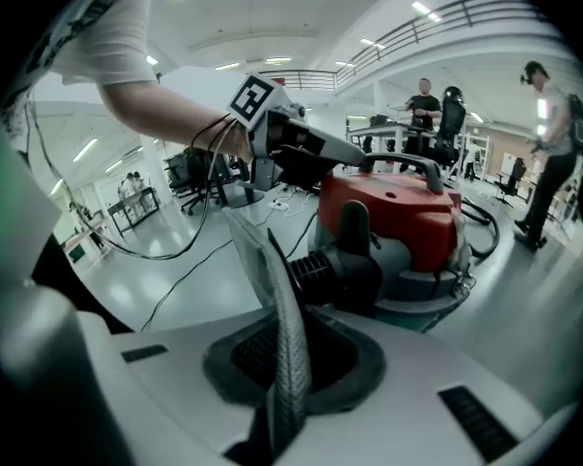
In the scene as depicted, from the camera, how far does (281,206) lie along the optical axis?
1.304 metres

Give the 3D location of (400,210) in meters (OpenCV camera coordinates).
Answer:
(0.099, -0.021, 0.111)

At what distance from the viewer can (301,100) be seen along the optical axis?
10.692 feet

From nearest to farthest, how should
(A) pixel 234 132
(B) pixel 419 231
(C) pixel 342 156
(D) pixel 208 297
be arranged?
(B) pixel 419 231 → (C) pixel 342 156 → (A) pixel 234 132 → (D) pixel 208 297

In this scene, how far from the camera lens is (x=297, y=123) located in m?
0.149

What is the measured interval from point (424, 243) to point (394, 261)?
3.8 centimetres

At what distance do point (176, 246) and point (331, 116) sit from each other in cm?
749.8

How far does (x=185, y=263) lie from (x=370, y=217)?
1044 mm

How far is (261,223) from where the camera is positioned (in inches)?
43.70

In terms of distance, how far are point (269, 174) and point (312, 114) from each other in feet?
23.553

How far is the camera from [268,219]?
3.819ft

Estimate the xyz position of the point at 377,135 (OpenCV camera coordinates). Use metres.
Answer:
(1.397, -1.620, 1.873)

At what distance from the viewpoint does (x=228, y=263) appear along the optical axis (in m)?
0.768

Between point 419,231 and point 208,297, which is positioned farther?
point 208,297

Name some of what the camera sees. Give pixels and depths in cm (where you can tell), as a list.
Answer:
- dust bag [279,306]
- red vacuum cleaner [396,216]: 11.5 cm

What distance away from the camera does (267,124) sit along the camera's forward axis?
0.486 feet

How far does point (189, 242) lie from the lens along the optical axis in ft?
3.405

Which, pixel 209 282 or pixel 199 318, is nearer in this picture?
pixel 199 318
